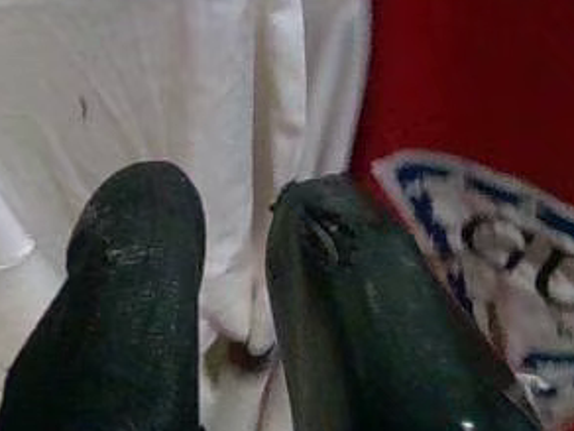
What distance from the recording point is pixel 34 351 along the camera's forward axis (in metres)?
0.068

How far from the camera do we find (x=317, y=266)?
78 mm

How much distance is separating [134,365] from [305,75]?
0.281 metres

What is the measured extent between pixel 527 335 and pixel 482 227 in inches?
2.70

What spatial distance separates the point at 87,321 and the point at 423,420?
2.8 cm

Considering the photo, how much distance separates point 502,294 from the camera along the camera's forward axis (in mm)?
436

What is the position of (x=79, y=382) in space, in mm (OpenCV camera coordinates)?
(-16, 13, 63)

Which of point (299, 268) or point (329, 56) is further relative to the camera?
point (329, 56)

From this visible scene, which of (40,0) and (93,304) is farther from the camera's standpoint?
(40,0)

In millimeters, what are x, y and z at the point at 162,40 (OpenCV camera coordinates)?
(-50, -70, 315)

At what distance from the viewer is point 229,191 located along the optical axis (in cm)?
35.0

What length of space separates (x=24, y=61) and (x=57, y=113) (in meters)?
0.028

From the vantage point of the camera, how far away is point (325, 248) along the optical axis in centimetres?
7.8

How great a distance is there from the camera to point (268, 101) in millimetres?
337

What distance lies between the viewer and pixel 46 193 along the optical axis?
368mm

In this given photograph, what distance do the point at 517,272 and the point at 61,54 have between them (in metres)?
0.247

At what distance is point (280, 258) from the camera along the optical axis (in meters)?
0.090

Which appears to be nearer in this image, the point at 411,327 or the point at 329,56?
the point at 411,327

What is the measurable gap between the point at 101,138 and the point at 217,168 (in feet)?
0.184

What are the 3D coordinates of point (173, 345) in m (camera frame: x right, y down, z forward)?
(-0.010, 0.011, 0.069)

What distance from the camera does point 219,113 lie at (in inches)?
12.93
